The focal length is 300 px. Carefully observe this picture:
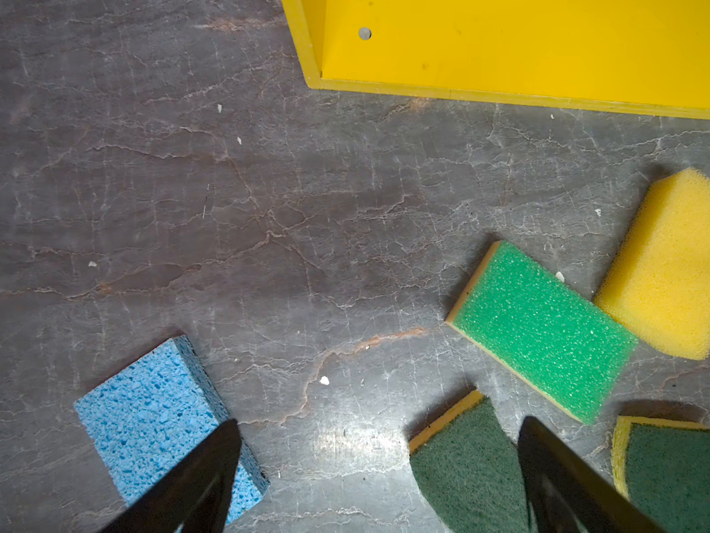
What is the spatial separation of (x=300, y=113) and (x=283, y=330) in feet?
0.513

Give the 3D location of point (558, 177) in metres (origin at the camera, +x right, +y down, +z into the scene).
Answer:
(0.161, -0.066, 0.223)

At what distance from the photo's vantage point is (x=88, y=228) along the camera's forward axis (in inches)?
9.44

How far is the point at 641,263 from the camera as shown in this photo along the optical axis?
191 mm

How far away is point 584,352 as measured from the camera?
0.194 meters

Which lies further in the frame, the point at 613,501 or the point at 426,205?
the point at 426,205

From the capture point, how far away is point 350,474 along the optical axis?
216mm

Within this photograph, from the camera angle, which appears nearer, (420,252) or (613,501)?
(613,501)

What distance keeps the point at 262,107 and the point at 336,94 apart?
0.190ft

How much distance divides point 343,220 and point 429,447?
15.9cm

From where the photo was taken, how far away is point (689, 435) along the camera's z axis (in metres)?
0.183

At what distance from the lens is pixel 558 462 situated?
7.1 cm

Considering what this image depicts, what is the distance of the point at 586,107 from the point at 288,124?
0.775 ft

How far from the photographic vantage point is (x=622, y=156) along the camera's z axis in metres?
0.222

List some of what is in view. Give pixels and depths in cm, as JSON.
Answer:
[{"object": "light blue sponge", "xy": [150, 415], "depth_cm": 21.3}]

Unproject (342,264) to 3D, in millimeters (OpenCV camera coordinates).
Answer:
(-8, -2, 227)

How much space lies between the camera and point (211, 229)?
0.235m

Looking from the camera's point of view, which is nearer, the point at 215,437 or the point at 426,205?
the point at 215,437
